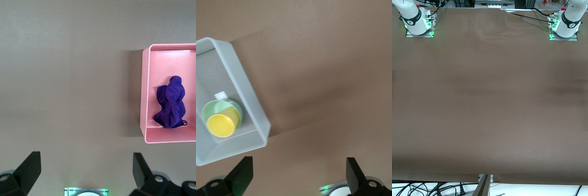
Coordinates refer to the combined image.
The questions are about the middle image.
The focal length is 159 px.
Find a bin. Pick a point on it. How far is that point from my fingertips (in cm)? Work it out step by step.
Where the fingertips would meet: pixel (300, 159), depth: about 16.4 cm
Bin: pixel (247, 90), depth: about 47.0 cm
Ahead = object depth - fingertip depth = 47.0 - 16.4 = 30.6 cm
Right of the fingertips: about -17.5 cm
Down from the fingertips: about -9.0 cm
Distance = sqrt(ahead^2 + right^2 + down^2) = sqrt(30.6^2 + (-17.5)^2 + (-9.0)^2) = 36.4 cm
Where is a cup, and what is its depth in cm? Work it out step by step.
Location: (221, 124)
Opposite edges: (219, 112), (230, 135)
Apparent span = sqrt((230 - 219)^2 + (135 - 112)^2) = 25 px
Actual span: about 7.4 cm
Depth = focal length * actual span / apparent span = 159 * 7.4 / 25 = 47.1 cm
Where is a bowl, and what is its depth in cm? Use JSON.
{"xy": [214, 108], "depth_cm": 53.4}
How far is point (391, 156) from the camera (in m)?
0.612
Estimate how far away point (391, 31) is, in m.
0.458
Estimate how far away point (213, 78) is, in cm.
50.0
